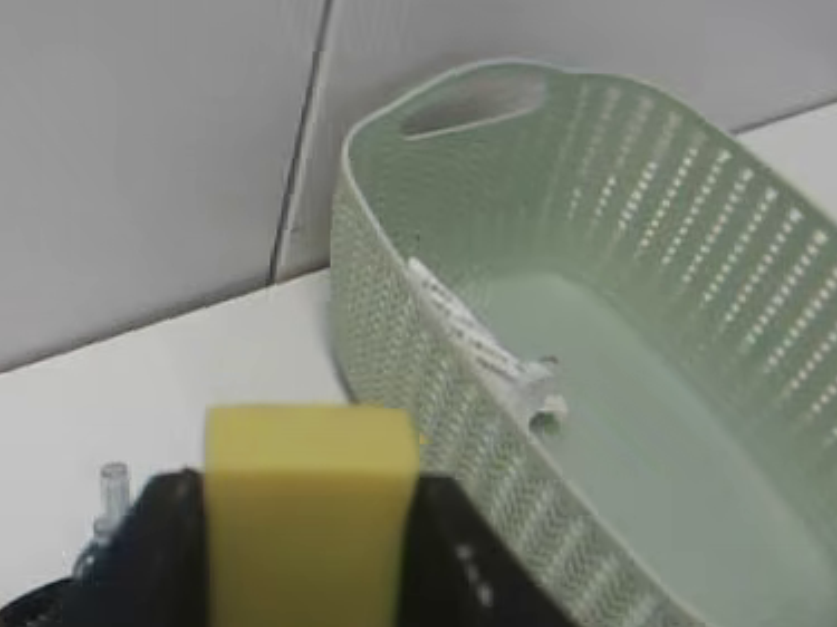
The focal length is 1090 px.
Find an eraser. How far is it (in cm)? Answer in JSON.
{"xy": [304, 594], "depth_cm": 10.9}
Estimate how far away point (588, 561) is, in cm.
27.3
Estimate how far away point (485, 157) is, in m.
0.410
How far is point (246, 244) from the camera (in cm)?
41.4
